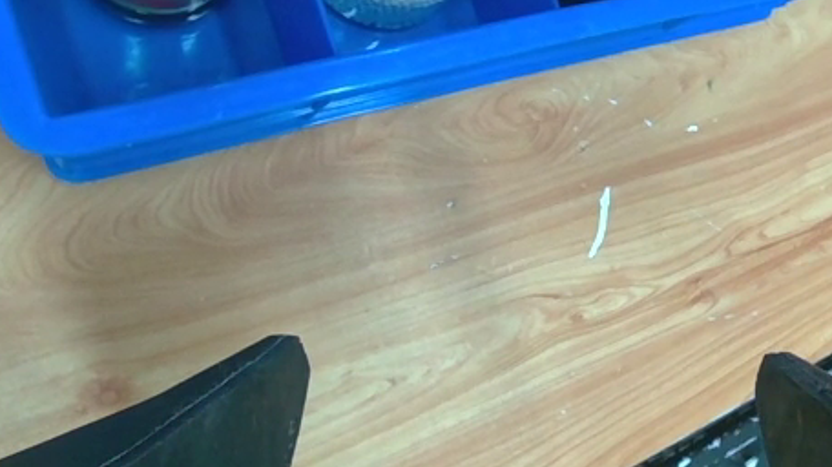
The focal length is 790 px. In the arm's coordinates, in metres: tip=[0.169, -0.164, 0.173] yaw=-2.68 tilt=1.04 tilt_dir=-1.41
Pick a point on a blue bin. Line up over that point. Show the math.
Blue bin: pixel (99, 77)
Where the gripper would land: (327, 342)
Offset right in the image ≈ -0.082 m
Offset up in the image ≈ 0.088 m
Image right, in the arm's axes = (cos(yaw), sin(yaw)) = (cos(-2.68), sin(-2.68)) = (-0.895, -0.445)
Image up, in the arm's axes = (-sin(yaw), cos(yaw)) = (0.445, -0.895)
Move = offset right × image right + offset up × image up = -0.082 × (-0.895, -0.445) + 0.088 × (0.445, -0.895) = (0.113, -0.042) m
Target = tip + move = (0.169, -0.164) + (0.113, -0.042) = (0.282, -0.206) m
Length of the move = √(0.113² + (-0.042)²) = 0.121 m
Lined up to begin with (within 0.02 m)? 0.121 ≥ 0.02, so no
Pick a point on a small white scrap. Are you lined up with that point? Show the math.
Small white scrap: pixel (604, 205)
Where the gripper would land: (327, 342)
Offset right in the image ≈ 0.122 m
Offset up in the image ≈ 0.064 m
Image right, in the arm's axes = (cos(yaw), sin(yaw)) = (cos(-2.68), sin(-2.68)) = (-0.895, -0.445)
Image up, in the arm's axes = (-sin(yaw), cos(yaw)) = (0.445, -0.895)
Move = offset right × image right + offset up × image up = 0.122 × (-0.895, -0.445) + 0.064 × (0.445, -0.895) = (-0.081, -0.112) m
Target = tip + move = (0.169, -0.164) + (-0.081, -0.112) = (0.088, -0.276) m
Length of the move = √((-0.081)² + (-0.112)²) = 0.138 m
Lined up (within 0.02 m)? 0.138 ≥ 0.02, so no
